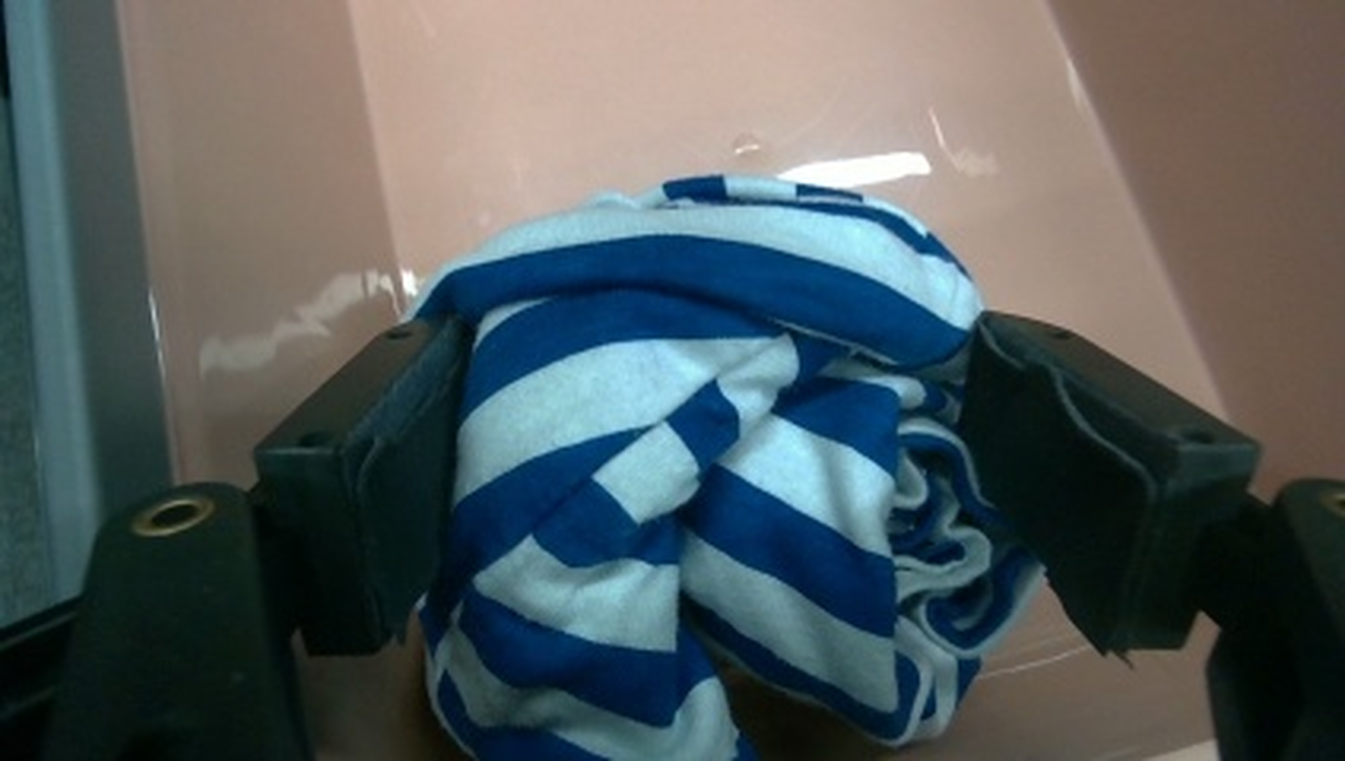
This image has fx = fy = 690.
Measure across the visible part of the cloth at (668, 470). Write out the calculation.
Physical span ≈ 7.4 cm
Edge pixels: (457, 477), (967, 461)
Span in pixels = √((967 − 457)² + (477 − 461)²) = 510 px
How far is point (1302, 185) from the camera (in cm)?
13.9
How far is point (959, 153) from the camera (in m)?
0.172
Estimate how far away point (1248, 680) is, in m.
0.064
